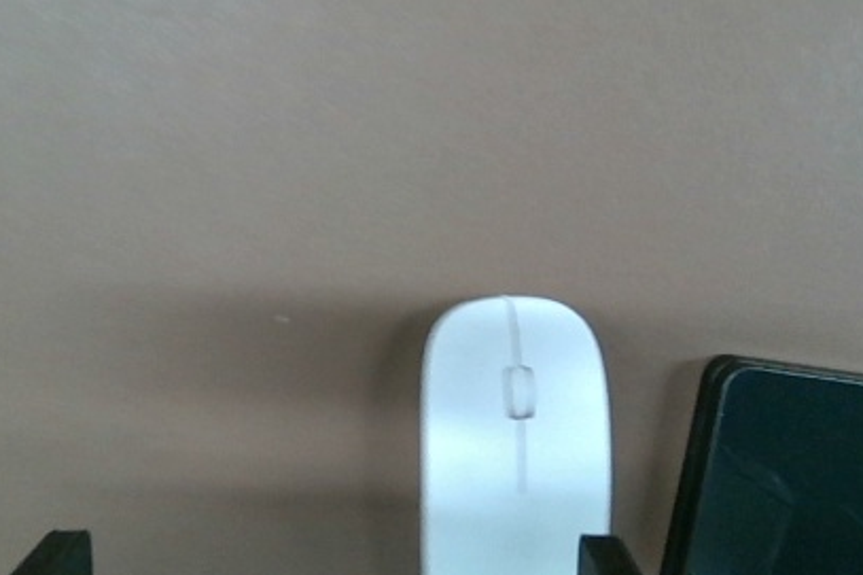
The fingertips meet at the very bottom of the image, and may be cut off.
Checking: how far is the mouse near (514, 459) from my camera right now, in centimeters?
25.2 centimeters
Estimate the straight-line distance from the gripper tips to the phone near (794, 489). Give it in centimeters.
18.6 centimeters
Side of the mouse near (514, 459) with respect to the end effector: left or right?
right
